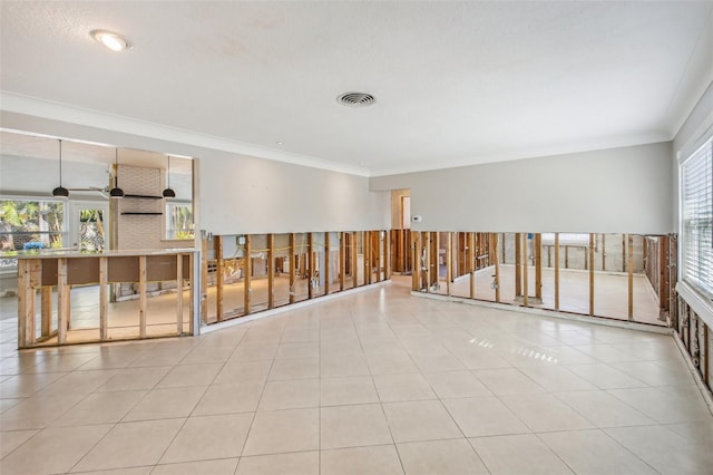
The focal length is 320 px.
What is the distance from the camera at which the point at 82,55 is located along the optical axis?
239 centimetres

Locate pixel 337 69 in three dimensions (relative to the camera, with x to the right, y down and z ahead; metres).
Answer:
(-0.16, -1.35, 2.62)

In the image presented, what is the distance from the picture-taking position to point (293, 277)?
5957mm

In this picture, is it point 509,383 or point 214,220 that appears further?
point 214,220

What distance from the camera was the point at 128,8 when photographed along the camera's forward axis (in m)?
1.88

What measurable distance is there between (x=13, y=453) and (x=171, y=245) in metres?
6.23

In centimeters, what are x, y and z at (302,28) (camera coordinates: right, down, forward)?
(-35, -134, 207)

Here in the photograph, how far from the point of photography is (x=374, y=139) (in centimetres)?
480

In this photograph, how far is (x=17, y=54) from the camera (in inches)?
93.9

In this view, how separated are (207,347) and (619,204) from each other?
6084 millimetres

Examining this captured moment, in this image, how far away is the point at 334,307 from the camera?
5957 mm

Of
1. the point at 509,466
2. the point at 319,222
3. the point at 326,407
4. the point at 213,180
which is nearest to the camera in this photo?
the point at 509,466

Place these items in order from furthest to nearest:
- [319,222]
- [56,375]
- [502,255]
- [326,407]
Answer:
[502,255] > [319,222] > [56,375] > [326,407]

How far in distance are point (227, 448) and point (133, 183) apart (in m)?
6.92

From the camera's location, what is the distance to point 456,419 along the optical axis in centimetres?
244

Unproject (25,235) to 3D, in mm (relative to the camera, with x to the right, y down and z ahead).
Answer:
(-7595, -38, 7430)

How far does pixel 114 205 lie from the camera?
702cm

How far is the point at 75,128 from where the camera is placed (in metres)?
3.62

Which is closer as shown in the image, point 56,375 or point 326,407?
point 326,407

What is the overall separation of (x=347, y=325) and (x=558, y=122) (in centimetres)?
390

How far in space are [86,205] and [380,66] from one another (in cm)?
896

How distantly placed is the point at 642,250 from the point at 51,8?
492 inches

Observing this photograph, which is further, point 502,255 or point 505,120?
point 502,255
